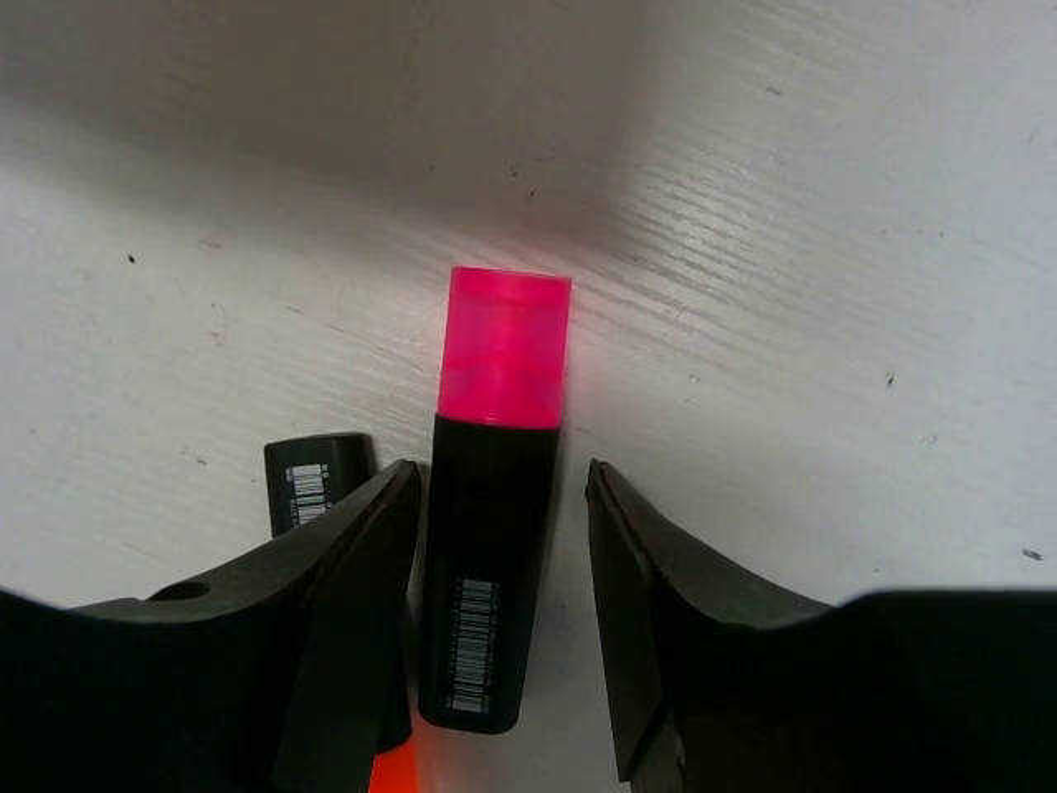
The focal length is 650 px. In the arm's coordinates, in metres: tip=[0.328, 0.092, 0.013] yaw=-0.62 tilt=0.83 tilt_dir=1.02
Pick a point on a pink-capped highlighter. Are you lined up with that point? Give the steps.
Pink-capped highlighter: at (497, 428)
Where the gripper would land, going straight down: (501, 478)
Gap right in the picture ~ 0.001 m
Gap up in the picture ~ 0.013 m
Picture right, in the arm's axes = (cos(yaw), sin(yaw)) = (cos(-0.62), sin(-0.62)) = (0.814, -0.581)
Picture up, in the arm's axes = (-sin(yaw), cos(yaw)) = (0.581, 0.814)
Move = gap right * picture right + gap up * picture up = 0.001 * (0.814, -0.581) + 0.013 * (0.581, 0.814) = (0.008, 0.010) m
New position = tip + move = (0.328, 0.092) + (0.008, 0.010) = (0.336, 0.102) m
Length of the move = sqrt(0.008**2 + 0.010**2) = 0.013 m
Lined up (within 0.02 m)? 0.013 < 0.02, so yes
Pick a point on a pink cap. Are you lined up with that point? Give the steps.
Pink cap: at (507, 318)
Where the gripper would land, going straight down: (501, 478)
Gap right in the picture ~ 0.003 m
Gap up in the picture ~ 0.035 m
Picture right, in the arm's axes = (cos(yaw), sin(yaw)) = (cos(-0.62), sin(-0.62)) = (0.814, -0.581)
Picture up, in the arm's axes = (-sin(yaw), cos(yaw)) = (0.581, 0.814)
Move = gap right * picture right + gap up * picture up = 0.003 * (0.814, -0.581) + 0.035 * (0.581, 0.814) = (0.023, 0.027) m
New position = tip + move = (0.328, 0.092) + (0.023, 0.027) = (0.351, 0.119) m
Length of the move = sqrt(0.023**2 + 0.027**2) = 0.035 m
Lined up (within 0.02 m)? 0.035 >= 0.02, so no
